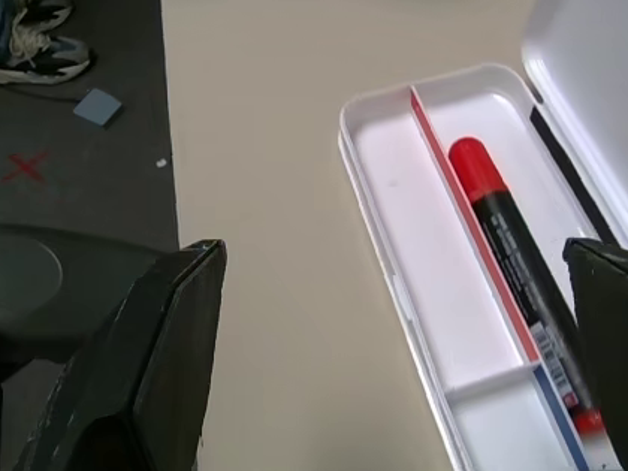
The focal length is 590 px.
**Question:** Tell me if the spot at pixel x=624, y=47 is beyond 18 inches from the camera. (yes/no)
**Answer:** no

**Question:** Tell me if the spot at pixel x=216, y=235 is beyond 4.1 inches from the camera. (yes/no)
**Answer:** yes

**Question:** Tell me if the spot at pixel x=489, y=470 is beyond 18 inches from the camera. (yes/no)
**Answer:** no

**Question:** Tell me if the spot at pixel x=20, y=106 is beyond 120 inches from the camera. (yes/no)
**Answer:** no

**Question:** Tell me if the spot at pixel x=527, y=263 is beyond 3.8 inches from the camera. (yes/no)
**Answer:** yes

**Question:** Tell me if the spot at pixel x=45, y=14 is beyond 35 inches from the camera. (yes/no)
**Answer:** yes

